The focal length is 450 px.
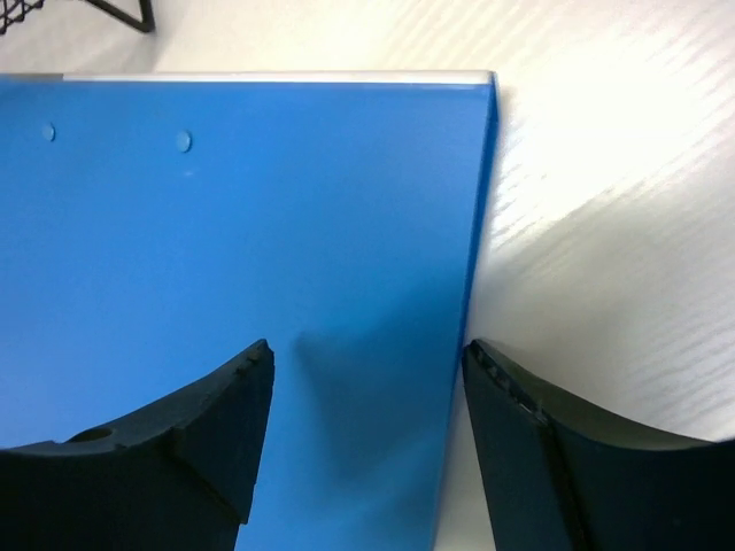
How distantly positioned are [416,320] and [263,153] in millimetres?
82

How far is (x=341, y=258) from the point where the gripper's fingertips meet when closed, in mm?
32

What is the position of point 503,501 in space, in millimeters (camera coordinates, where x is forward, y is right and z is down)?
(105, 31, 52)

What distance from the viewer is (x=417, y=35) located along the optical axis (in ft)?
0.463

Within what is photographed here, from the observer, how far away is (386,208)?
0.483 feet

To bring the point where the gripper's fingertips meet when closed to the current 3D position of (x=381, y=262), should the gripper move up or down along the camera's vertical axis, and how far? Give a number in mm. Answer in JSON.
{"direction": "up", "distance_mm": 29}

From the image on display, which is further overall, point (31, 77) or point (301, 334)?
point (31, 77)

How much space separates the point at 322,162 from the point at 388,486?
115 mm

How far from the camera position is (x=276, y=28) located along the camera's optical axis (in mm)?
164

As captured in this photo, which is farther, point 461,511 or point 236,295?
point 236,295

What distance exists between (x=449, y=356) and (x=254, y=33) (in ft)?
0.454

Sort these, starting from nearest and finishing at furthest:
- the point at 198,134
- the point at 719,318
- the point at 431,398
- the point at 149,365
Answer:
the point at 719,318 → the point at 431,398 → the point at 198,134 → the point at 149,365

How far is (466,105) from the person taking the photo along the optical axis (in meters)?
0.133

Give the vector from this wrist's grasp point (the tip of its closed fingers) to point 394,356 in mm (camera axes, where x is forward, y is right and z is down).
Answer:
(3, 9, 3)

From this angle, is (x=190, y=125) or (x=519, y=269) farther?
(x=190, y=125)

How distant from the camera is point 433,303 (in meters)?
0.144

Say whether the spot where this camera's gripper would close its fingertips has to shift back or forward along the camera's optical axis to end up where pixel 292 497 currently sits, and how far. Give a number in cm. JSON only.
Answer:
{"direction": "forward", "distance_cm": 2.7}

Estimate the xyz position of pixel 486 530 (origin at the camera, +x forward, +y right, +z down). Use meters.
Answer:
(0.148, 0.037, 0.084)

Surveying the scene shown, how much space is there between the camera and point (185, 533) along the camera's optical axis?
78mm

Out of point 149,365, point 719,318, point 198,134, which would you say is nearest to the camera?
point 719,318

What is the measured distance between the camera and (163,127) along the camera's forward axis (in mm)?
182

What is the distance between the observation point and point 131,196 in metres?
0.193

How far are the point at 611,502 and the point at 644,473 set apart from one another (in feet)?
0.034

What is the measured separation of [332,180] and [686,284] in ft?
0.356

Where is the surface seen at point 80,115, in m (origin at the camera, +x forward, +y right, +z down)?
(0.200, -0.131, -0.073)

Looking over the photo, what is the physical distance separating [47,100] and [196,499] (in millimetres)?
213

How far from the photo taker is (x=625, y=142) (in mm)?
119
